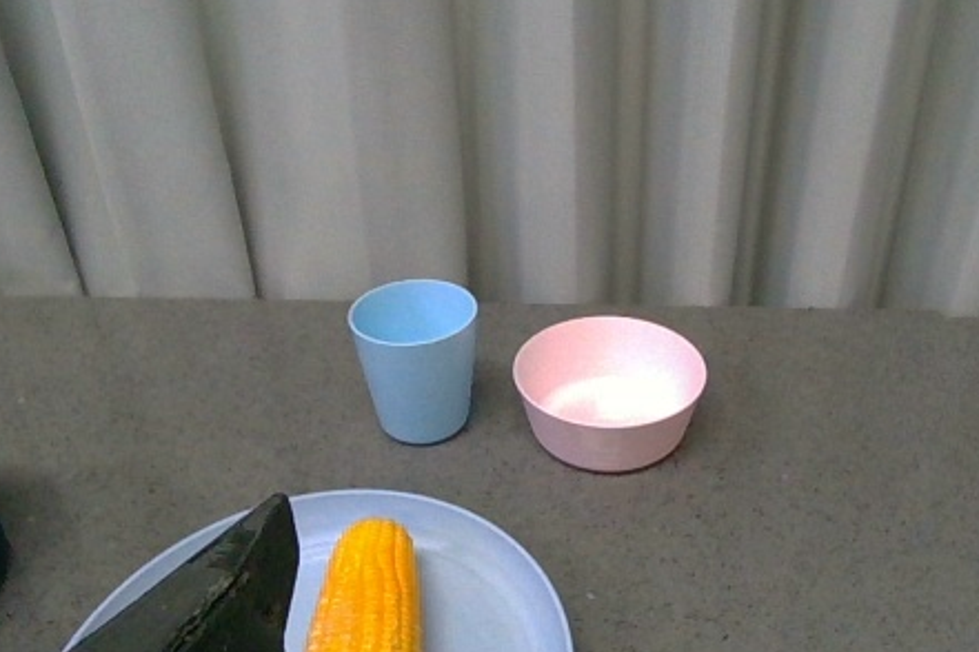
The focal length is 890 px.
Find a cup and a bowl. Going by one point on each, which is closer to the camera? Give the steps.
Cup: at (422, 364), depth ≈ 51.4 cm
Bowl: at (609, 384), depth ≈ 60.3 cm
Compare the depths: 51.4 < 60.3
Closer to the camera: cup
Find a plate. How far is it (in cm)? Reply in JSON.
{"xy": [496, 624], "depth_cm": 42.1}
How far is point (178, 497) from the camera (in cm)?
51.4
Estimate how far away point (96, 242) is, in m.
0.704
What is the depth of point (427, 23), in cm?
61.3
